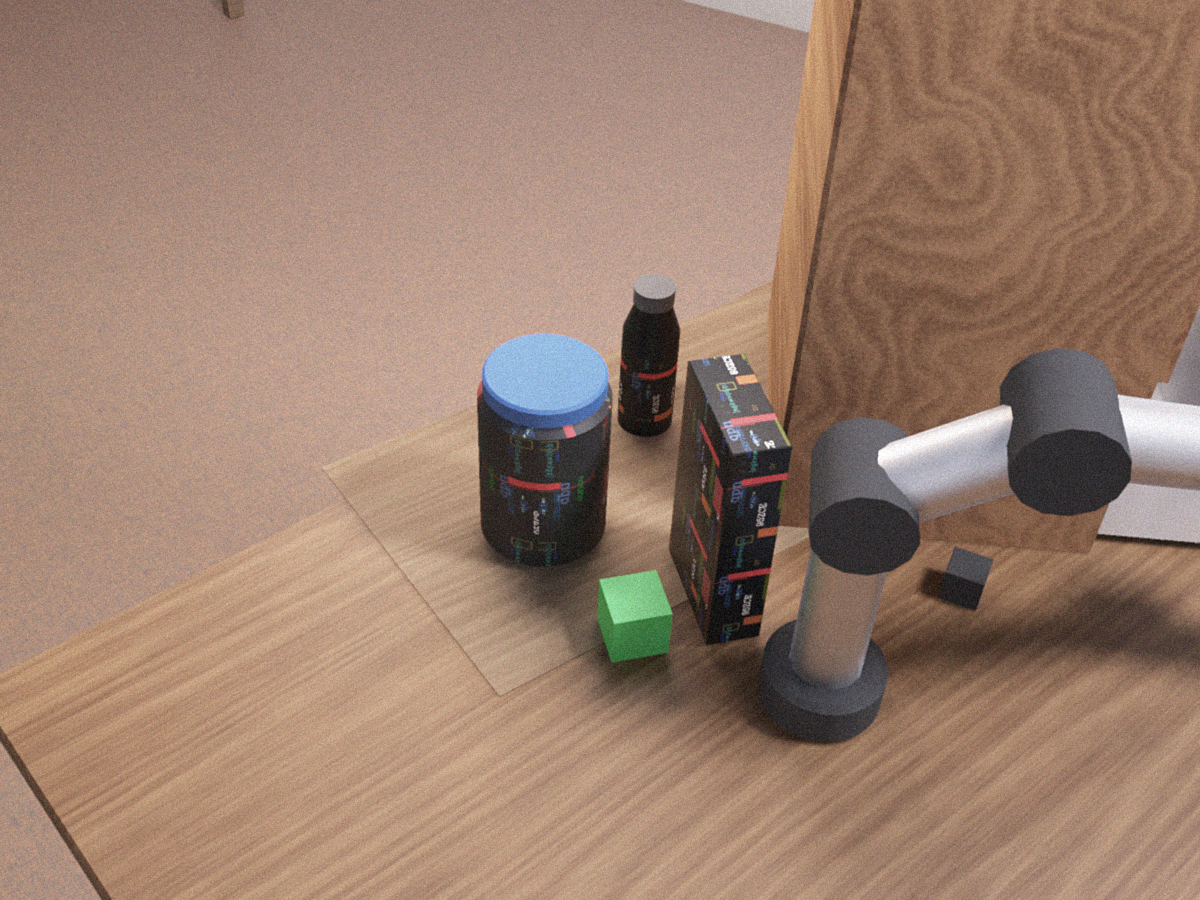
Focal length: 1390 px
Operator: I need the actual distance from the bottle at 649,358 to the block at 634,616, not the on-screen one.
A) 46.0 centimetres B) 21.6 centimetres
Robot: B
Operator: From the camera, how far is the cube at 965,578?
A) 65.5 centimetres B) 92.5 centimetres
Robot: B
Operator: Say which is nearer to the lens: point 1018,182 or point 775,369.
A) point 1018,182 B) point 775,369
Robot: A
